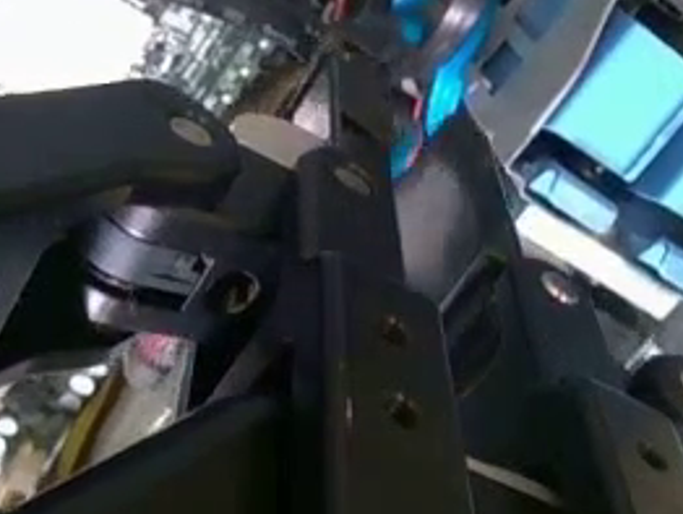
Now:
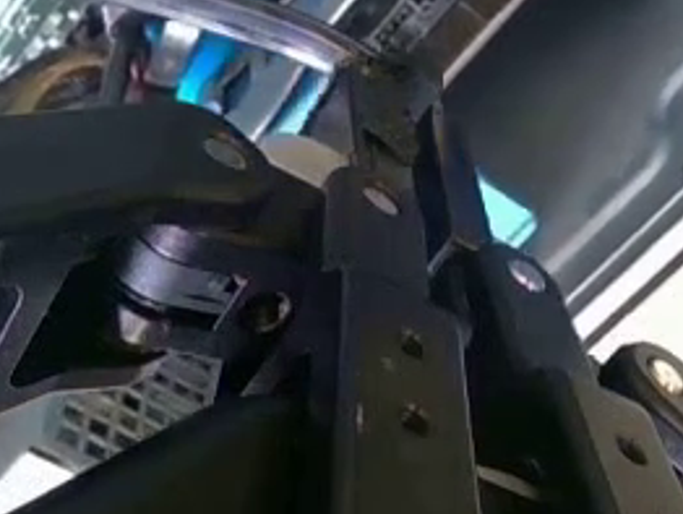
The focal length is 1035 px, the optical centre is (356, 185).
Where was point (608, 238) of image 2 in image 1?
out of view
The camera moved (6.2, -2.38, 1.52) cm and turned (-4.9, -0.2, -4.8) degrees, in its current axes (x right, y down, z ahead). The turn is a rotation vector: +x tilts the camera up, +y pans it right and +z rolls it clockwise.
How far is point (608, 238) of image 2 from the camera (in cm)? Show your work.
Match in image 1: out of view, so can't triangulate
Depth by eye ≈ 20.3 cm
